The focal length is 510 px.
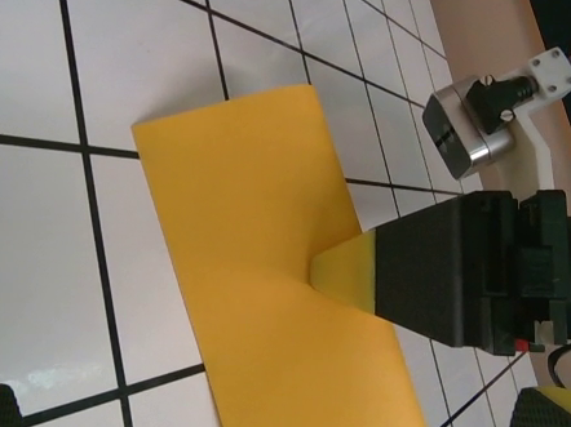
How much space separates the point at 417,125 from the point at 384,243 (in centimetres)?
37.1

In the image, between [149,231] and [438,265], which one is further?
[149,231]

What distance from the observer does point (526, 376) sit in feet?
2.040

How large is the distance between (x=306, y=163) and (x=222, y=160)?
0.133 feet

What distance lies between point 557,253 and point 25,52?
8.65 inches

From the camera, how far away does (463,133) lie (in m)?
0.249

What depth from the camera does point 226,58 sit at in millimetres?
307

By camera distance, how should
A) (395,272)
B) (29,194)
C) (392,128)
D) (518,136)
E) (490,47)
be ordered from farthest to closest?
(490,47) > (392,128) > (518,136) > (395,272) > (29,194)

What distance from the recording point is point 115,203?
21.4cm

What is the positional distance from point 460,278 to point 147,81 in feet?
0.556

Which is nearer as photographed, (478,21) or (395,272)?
(395,272)

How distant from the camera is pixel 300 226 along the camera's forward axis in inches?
9.55

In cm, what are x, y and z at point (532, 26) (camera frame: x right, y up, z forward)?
(35.0, 26.5, 74.4)

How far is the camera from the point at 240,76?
0.314 meters

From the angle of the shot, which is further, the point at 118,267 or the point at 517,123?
the point at 517,123

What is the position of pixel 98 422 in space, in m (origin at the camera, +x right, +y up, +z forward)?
(-0.068, -0.077, 0.181)

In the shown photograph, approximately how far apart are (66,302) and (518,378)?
0.558m

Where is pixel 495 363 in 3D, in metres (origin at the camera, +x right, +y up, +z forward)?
(0.221, -0.159, 0.546)

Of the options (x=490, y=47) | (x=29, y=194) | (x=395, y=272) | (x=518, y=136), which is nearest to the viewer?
(x=29, y=194)

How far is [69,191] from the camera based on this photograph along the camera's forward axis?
7.80 inches

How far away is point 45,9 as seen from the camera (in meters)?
0.212

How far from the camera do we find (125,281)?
208mm

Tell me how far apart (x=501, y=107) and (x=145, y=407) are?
0.203 meters
